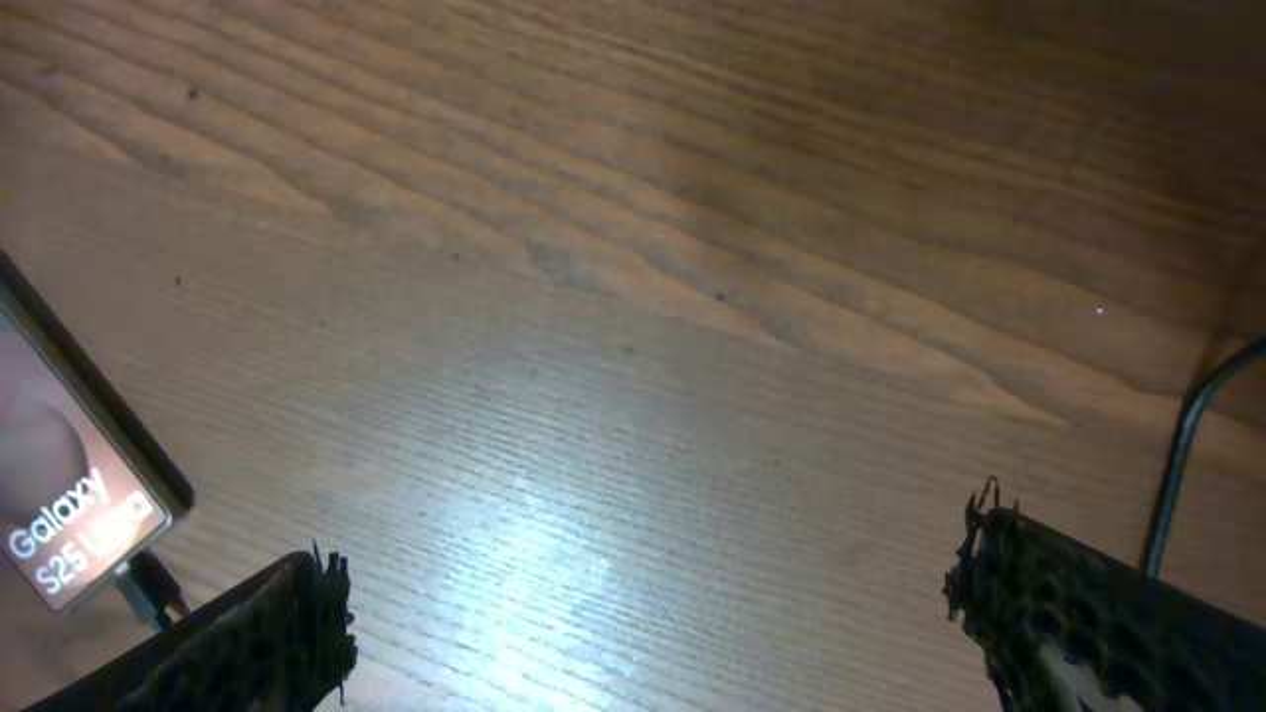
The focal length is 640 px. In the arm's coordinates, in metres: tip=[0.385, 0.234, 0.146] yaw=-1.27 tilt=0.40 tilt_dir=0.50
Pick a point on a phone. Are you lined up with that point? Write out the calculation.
Phone: at (93, 487)
Where the gripper would land: (662, 431)
Error right in the image ≈ -0.238 m
Error up in the image ≈ -0.029 m
Image right, in the arm's axes = (cos(yaw), sin(yaw)) = (cos(-1.27), sin(-1.27)) = (0.296, -0.955)
Image up, in the arm's axes = (-sin(yaw), cos(yaw)) = (0.955, 0.296)
Move = error right × image right + error up × image up = -0.238 × (0.296, -0.955) + (-0.029) × (0.955, 0.296) = (-0.098, 0.219) m
Goal = tip + move = (0.385, 0.234) + (-0.098, 0.219) = (0.287, 0.453) m
Length of the move = √((-0.098)² + 0.219²) = 0.240 m
Lined up (within 0.02 m)? 0.240 ≥ 0.02, so no
